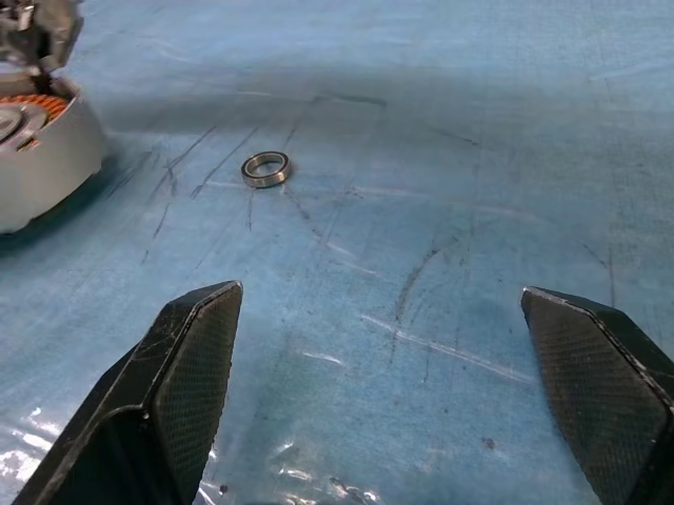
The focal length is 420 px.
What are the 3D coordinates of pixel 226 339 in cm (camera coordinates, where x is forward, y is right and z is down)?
(9.2, -2.3, 1.9)

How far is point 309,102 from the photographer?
0.208 metres

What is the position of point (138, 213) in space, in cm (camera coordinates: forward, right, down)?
(16.4, -7.7, -1.7)

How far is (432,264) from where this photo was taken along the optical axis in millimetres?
128

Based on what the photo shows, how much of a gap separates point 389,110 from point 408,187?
57mm

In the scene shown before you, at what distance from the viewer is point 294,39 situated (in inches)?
10.53

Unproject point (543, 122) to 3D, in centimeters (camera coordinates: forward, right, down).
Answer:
(17.0, 8.7, -5.5)

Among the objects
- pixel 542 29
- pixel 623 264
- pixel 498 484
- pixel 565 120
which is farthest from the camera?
pixel 542 29

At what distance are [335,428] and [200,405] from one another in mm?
37

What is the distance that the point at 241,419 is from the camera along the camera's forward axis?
10.3 centimetres

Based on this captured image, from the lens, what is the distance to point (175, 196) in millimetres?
169

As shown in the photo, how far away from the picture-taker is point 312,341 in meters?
0.115

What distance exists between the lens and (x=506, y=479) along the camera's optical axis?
0.284 feet

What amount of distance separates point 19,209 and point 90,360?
71 millimetres

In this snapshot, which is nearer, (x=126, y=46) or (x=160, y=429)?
(x=160, y=429)

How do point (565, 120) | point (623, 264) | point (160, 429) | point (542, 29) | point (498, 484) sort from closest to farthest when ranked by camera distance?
point (160, 429) < point (498, 484) < point (623, 264) < point (565, 120) < point (542, 29)

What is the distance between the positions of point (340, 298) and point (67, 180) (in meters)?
0.115

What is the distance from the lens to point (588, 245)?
0.409ft

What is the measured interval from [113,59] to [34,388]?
0.832ft

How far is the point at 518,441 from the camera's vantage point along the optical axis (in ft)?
0.299

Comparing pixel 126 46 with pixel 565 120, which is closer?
pixel 565 120

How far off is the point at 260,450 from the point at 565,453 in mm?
67

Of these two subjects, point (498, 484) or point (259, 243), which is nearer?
point (498, 484)
